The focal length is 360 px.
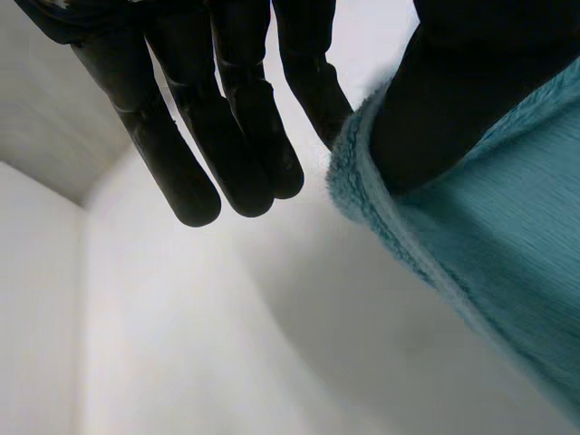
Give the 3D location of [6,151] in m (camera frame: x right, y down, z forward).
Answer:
(-0.438, -0.106, 0.544)

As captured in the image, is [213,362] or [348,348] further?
[213,362]

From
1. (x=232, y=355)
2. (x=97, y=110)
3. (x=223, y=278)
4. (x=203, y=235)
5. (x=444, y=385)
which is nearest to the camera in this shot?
(x=444, y=385)

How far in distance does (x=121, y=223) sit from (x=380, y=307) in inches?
15.54

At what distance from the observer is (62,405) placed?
308 mm

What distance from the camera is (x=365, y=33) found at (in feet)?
1.30

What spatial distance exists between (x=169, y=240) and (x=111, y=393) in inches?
5.81

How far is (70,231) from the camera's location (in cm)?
52.4

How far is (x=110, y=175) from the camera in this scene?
2.024ft

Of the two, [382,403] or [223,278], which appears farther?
[223,278]

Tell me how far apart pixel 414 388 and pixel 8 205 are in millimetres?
528

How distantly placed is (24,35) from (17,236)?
28.4 centimetres

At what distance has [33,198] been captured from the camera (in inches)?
20.41

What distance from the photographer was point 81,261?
0.48 metres

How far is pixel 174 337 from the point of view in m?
0.28

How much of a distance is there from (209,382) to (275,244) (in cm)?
10.7

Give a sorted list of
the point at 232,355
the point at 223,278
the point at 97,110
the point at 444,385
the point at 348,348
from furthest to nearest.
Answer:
the point at 97,110, the point at 223,278, the point at 232,355, the point at 348,348, the point at 444,385

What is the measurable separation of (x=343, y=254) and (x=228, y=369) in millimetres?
107

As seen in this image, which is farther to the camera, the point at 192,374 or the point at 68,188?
the point at 68,188

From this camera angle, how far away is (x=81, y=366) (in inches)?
13.68

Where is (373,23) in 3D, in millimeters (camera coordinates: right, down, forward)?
(93, -222, 397)

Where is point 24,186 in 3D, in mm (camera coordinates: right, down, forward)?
(-398, -51, 525)

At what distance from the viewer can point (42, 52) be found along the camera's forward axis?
0.50 metres
